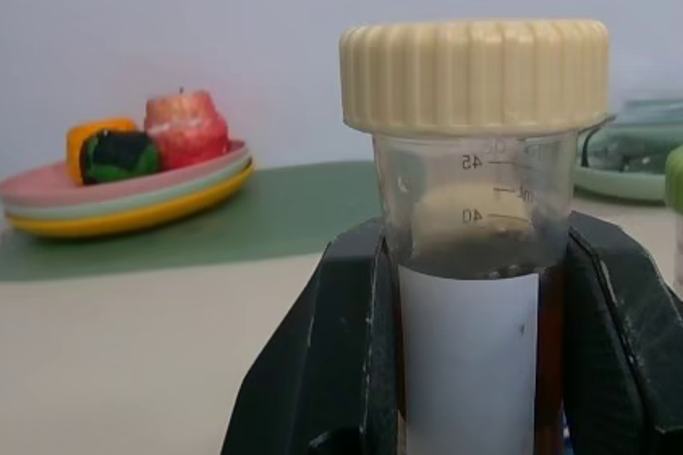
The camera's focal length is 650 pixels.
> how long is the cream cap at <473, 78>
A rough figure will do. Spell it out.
Three centimetres.
